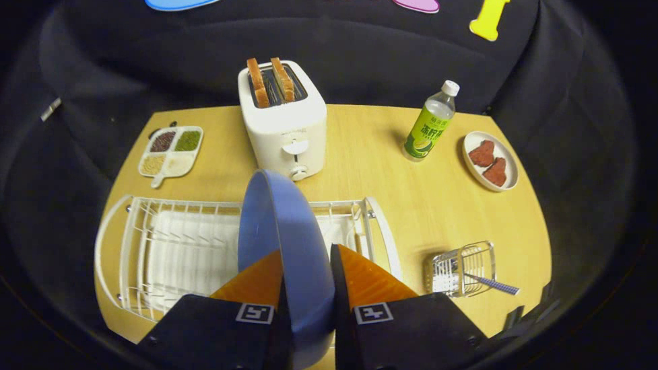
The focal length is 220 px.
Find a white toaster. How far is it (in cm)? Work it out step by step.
Pixel: (283, 122)
Edges: (245, 125), (327, 109)
Span in pixels = √((327 − 245)² + (125 − 109)²) = 84 px
Real span ≈ 12.1 cm
Distance from the camera = focal length × real span ÷ span in pixels = 220 × 12.1 ÷ 84 = 31.7 cm
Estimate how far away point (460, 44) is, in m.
0.49
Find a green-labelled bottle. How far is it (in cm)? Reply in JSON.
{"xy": [430, 124], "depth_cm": 37.2}
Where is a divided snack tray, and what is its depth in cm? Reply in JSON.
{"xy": [171, 151], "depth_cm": 43.4}
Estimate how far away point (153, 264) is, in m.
0.28
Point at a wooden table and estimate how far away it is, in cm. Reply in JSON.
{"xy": [373, 179], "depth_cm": 42.8}
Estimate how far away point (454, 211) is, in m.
0.39
